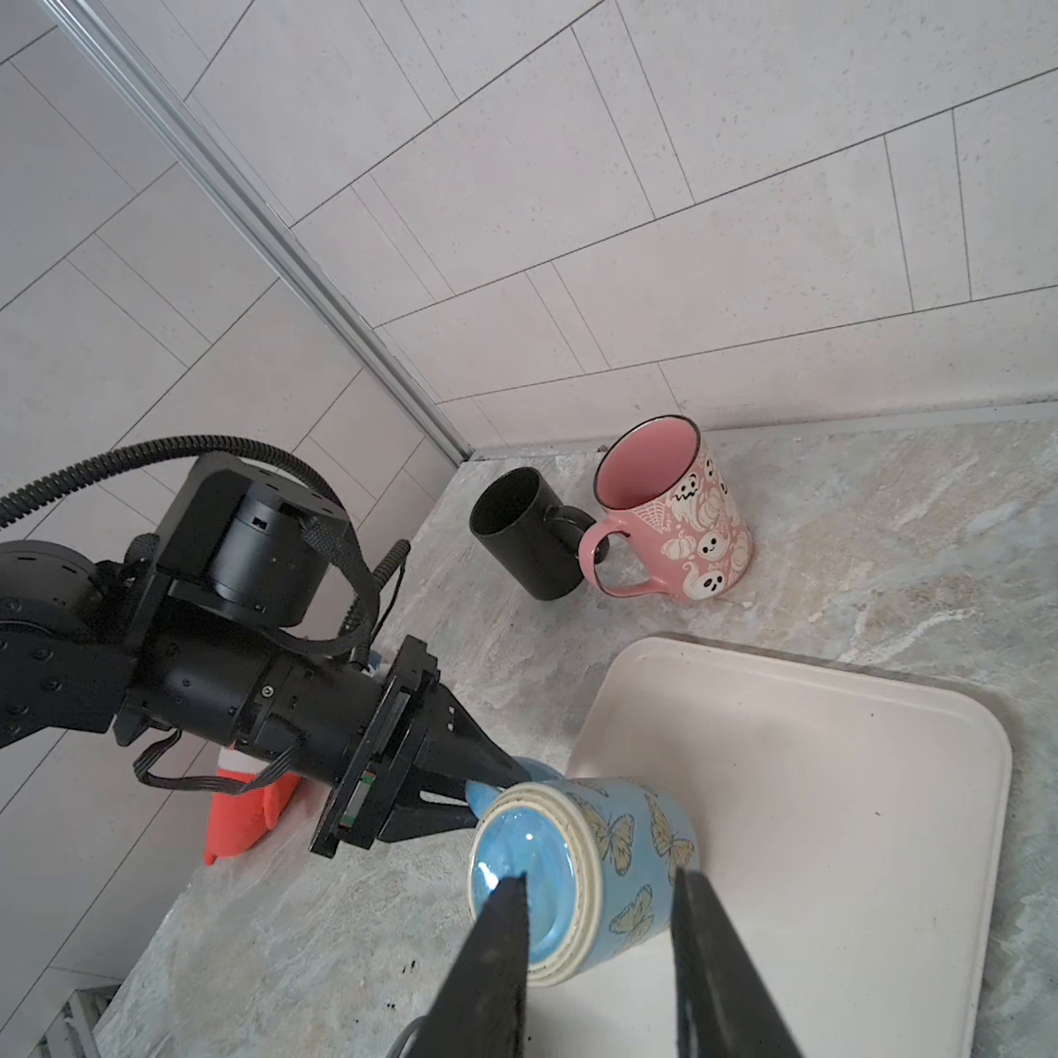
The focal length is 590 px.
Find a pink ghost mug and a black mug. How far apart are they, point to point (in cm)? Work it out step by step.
Pink ghost mug: at (696, 531), depth ≈ 43.4 cm
Black mug: at (525, 526), depth ≈ 52.7 cm
Offset across the image ≈ 13.7 cm
Depth offset = 52.7 - 43.4 = 9.3 cm
Distance = √(offset across the image² + depth offset²) = √(13.7² + 9.3²) = 16.6 cm
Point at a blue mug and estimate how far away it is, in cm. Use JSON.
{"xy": [596, 839], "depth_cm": 27.0}
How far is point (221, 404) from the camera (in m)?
0.699
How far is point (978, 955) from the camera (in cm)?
27.7
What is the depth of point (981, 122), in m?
0.343
